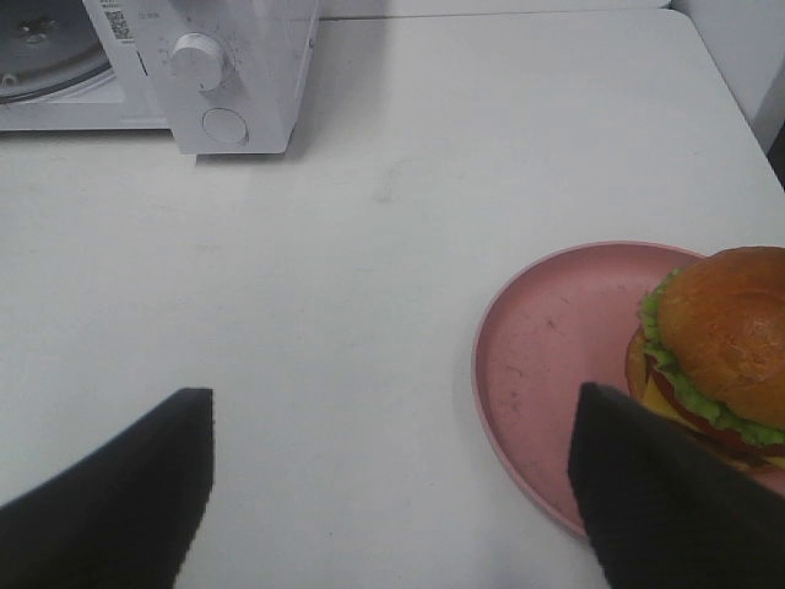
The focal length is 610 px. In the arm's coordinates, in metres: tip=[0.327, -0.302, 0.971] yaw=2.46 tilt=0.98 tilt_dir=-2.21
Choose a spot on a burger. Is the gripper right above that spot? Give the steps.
Burger: at (720, 347)
Where the gripper would land: below the picture
Error right in the picture ≈ 0.139 m
Error up in the picture ≈ 0.082 m
Picture right, in the arm's axes = (cos(yaw), sin(yaw)) = (cos(2.46), sin(2.46)) = (-0.777, 0.630)
Picture up, in the arm's axes = (-sin(yaw), cos(yaw)) = (-0.630, -0.777)
Move = error right * picture right + error up * picture up = 0.139 * (-0.777, 0.630) + 0.082 * (-0.630, -0.777) = (-0.160, 0.024) m
Target = tip + move = (0.327, -0.302) + (-0.160, 0.024) = (0.167, -0.278) m
Length of the move = sqrt((-0.160)^2 + 0.024^2) = 0.162 m
Lined up (within 0.02 m)? 0.162 >= 0.02, so no
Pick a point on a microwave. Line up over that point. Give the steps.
Microwave: at (210, 74)
Where the gripper would land: below the picture
Error right in the picture ≈ -0.134 m
Error up in the picture ≈ 0.332 m
Picture right, in the arm's axes = (cos(yaw), sin(yaw)) = (cos(2.46), sin(2.46)) = (-0.777, 0.630)
Picture up, in the arm's axes = (-sin(yaw), cos(yaw)) = (-0.630, -0.777)
Move = error right * picture right + error up * picture up = -0.134 * (-0.777, 0.630) + 0.332 * (-0.630, -0.777) = (-0.105, -0.342) m
Target = tip + move = (0.327, -0.302) + (-0.105, -0.342) = (0.222, -0.644) m
Length of the move = sqrt((-0.105)^2 + (-0.342)^2) = 0.358 m
Lined up to begin with (within 0.02 m)? 0.358 >= 0.02, so no
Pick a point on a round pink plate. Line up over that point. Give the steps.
Round pink plate: at (546, 356)
Where the gripper would land: below the picture
Error right in the picture ≈ 0.090 m
Error up in the picture ≈ 0.135 m
Picture right, in the arm's axes = (cos(yaw), sin(yaw)) = (cos(2.46), sin(2.46)) = (-0.777, 0.630)
Picture up, in the arm's axes = (-sin(yaw), cos(yaw)) = (-0.630, -0.777)
Move = error right * picture right + error up * picture up = 0.090 * (-0.777, 0.630) + 0.135 * (-0.630, -0.777) = (-0.155, -0.048) m
Target = tip + move = (0.327, -0.302) + (-0.155, -0.048) = (0.172, -0.350) m
Length of the move = sqrt((-0.155)^2 + (-0.048)^2) = 0.162 m
Lined up to begin with (within 0.02 m)? 0.162 >= 0.02, so no
